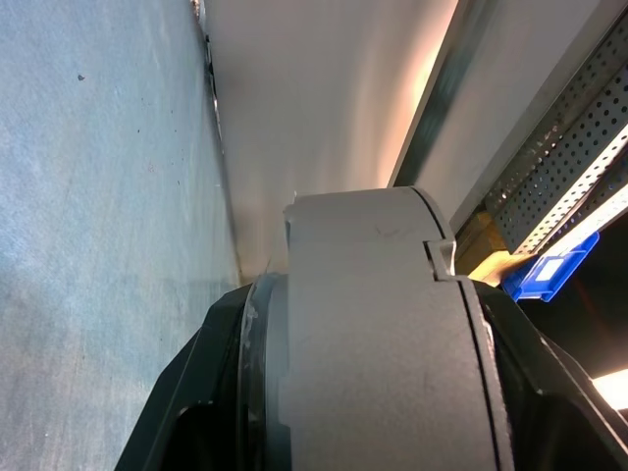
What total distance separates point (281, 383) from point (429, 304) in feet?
0.10

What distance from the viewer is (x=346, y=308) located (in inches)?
2.69

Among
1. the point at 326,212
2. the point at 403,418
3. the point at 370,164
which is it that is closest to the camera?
the point at 403,418

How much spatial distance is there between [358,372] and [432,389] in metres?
0.01

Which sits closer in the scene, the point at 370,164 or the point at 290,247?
the point at 290,247

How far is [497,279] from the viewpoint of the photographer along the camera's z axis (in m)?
0.91

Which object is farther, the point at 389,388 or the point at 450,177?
the point at 450,177

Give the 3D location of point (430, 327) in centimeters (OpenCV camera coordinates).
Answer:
(2.0, 1.5, 6.7)

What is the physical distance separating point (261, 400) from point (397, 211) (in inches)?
1.83

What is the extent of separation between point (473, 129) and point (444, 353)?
828mm

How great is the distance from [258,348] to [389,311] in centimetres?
2.5

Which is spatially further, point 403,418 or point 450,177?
point 450,177

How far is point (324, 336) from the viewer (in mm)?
66

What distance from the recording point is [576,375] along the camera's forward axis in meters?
0.07

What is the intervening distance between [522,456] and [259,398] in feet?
0.15

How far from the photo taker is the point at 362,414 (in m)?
0.06

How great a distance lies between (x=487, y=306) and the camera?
7.6 cm

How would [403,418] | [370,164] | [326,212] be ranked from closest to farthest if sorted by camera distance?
1. [403,418]
2. [326,212]
3. [370,164]

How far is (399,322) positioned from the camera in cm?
6.7

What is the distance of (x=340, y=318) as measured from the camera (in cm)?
6.7

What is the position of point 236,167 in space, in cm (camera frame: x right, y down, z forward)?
(-16.2, -14.7, 80.8)

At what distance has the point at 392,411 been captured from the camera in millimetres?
60

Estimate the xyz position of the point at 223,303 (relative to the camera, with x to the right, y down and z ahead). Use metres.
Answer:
(-0.020, 0.015, 0.087)
